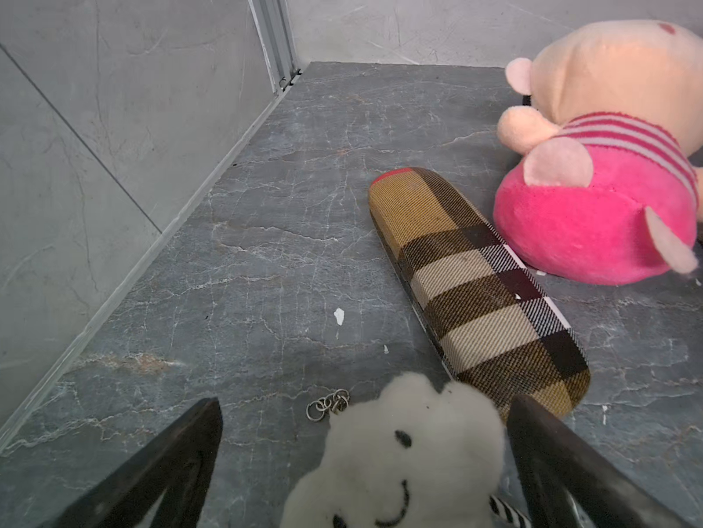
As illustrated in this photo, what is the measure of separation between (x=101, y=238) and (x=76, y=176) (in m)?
0.046

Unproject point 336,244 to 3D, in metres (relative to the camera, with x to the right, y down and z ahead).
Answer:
(-0.010, -0.014, 0.216)

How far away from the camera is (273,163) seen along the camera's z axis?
0.945 ft

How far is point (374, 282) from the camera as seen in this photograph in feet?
0.637

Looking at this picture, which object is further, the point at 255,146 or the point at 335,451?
the point at 255,146

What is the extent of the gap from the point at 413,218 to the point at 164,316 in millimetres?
174

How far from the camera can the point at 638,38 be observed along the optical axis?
0.153 meters

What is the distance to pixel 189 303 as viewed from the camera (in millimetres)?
207

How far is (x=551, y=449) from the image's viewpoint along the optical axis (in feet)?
0.237

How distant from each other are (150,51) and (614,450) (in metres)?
0.413

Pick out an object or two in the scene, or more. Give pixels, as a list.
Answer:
- white plush keyring [399, 456]

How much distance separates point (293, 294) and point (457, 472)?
0.431 feet

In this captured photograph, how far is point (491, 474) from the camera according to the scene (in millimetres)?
101

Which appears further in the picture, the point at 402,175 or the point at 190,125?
the point at 190,125

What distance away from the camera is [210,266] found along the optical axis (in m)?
0.224

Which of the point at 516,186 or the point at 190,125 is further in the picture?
the point at 190,125

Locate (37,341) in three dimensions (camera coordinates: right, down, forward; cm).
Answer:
(-21.5, 4.9, 21.3)

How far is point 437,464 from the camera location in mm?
100
